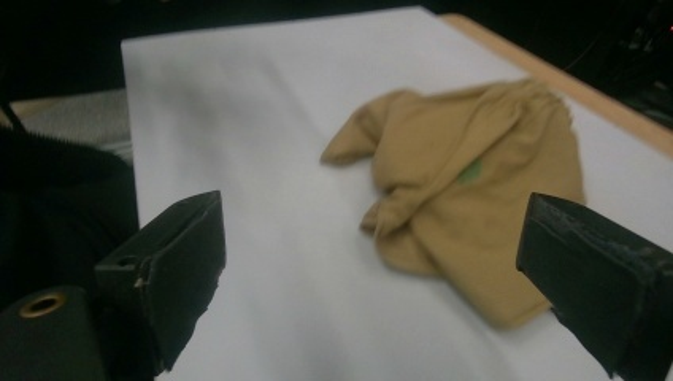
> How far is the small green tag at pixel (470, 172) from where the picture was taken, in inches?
about 10.0 in
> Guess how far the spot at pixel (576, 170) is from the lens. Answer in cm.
about 26.9 cm
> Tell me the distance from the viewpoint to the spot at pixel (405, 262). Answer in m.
about 0.241 m
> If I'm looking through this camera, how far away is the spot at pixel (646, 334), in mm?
about 59 mm
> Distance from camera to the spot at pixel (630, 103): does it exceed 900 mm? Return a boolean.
true
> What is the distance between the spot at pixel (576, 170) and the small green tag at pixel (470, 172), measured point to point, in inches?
about 3.6 in
